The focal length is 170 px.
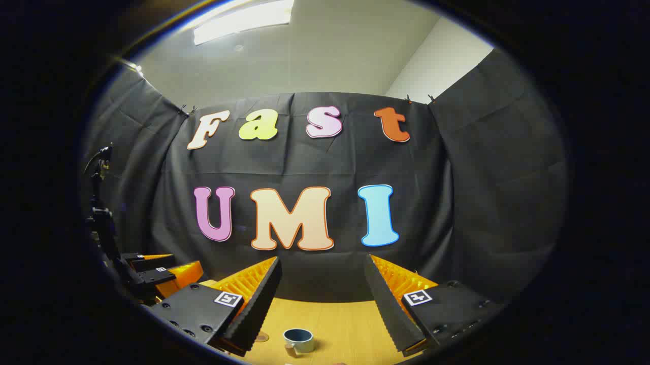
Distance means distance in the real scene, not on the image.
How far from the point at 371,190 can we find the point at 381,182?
2.85 inches

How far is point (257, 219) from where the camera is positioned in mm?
681

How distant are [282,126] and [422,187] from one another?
86.3cm

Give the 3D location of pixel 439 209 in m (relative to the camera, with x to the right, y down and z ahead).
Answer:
(0.614, 0.140, 0.719)

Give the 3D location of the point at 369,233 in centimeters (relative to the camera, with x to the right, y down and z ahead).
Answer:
(19.6, 23.5, 67.8)

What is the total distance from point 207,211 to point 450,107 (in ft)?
5.696

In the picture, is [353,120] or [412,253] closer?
[412,253]

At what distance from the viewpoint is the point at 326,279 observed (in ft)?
2.025

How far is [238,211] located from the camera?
687mm

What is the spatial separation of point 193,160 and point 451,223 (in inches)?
62.46

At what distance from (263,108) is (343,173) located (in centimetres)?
72.2

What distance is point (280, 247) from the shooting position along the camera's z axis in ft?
2.145

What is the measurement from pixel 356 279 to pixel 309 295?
23.5cm

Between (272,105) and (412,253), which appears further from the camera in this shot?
(272,105)

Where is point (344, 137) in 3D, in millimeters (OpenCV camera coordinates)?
(101, -313, 863)

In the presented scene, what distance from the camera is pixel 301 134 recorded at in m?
0.857

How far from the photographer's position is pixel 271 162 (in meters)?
0.776

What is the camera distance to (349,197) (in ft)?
2.442

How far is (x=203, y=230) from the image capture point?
64.0cm

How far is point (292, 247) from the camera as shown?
659 mm
